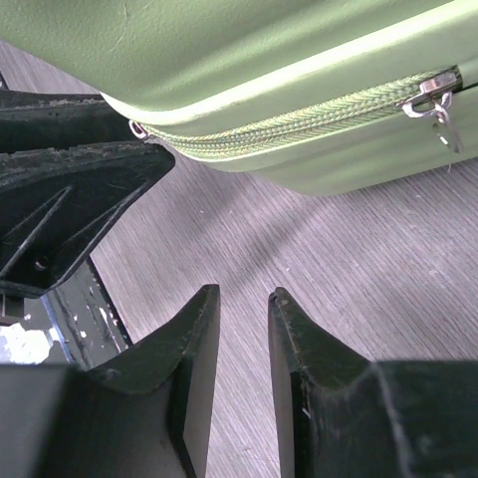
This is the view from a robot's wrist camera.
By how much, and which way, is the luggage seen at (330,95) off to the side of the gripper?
2.3 cm right
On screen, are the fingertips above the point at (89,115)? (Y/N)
N
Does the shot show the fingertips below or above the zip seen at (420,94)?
below
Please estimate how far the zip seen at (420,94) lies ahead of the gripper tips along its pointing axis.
0.9 cm
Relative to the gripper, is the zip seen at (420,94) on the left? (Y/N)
N
